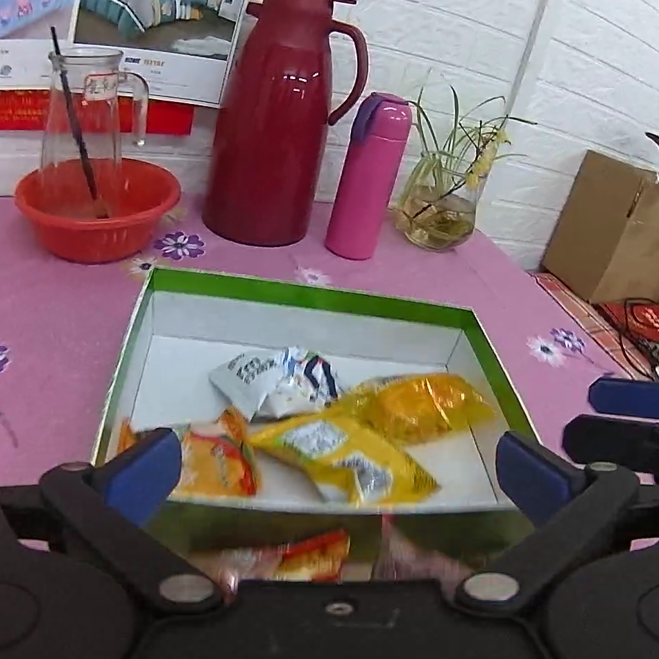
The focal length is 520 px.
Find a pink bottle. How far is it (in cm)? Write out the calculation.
Position in the image: (369, 177)
Edge pixels: (342, 169), (394, 184)
Apparent size = √((394 - 342)² + (184 - 169)²) = 54 px
True size ≈ 6.2 cm
Depth = focal length · true size / apparent size = 520 · 6.2 / 54 = 59.7 cm
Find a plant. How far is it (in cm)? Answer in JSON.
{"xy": [438, 215], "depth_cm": 69.2}
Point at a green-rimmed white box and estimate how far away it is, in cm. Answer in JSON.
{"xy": [300, 295], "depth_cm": 42.4}
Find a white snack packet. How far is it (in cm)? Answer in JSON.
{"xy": [268, 378], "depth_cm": 35.9}
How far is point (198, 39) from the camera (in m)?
0.535
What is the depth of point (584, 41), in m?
0.708
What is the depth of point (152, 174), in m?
0.567
